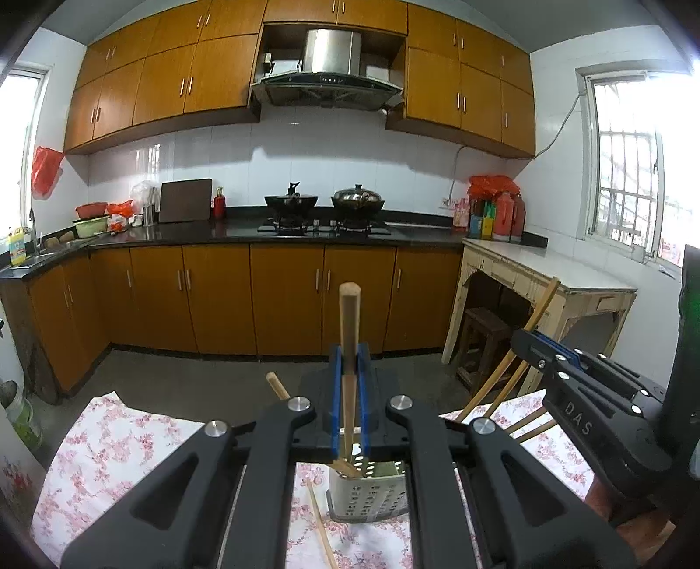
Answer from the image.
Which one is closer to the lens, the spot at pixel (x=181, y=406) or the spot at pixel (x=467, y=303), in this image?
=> The spot at pixel (x=181, y=406) is nearer the lens.
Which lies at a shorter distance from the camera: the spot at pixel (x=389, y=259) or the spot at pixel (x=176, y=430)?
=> The spot at pixel (x=176, y=430) is in front.
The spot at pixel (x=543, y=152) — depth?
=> 1.45 m.
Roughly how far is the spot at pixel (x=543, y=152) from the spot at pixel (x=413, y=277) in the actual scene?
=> Around 1.47 m.
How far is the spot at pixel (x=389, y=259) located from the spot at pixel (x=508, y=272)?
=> Roughly 0.63 m.
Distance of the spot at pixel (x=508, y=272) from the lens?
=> The spot at pixel (x=508, y=272) sits about 1.04 m away.
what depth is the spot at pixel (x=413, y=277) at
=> Its depth is about 1.49 m.
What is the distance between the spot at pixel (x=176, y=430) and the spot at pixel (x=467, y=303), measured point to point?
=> It comes to 1.59 m.
